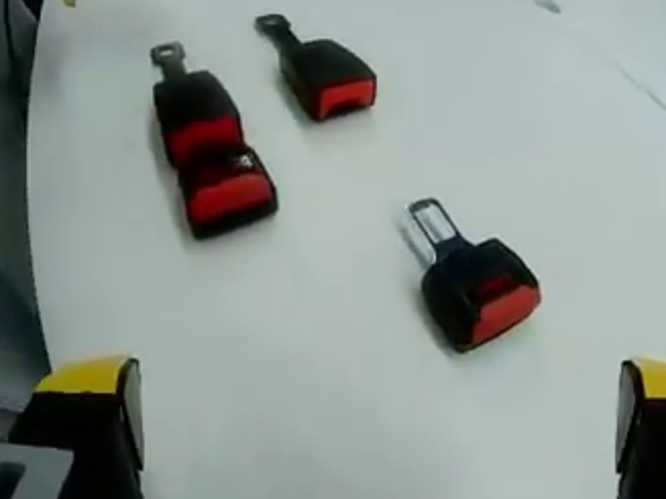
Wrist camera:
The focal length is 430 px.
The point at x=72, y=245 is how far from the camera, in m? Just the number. 0.230
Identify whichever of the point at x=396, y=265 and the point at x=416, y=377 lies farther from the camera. point at x=396, y=265
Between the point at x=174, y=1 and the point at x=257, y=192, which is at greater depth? point at x=174, y=1
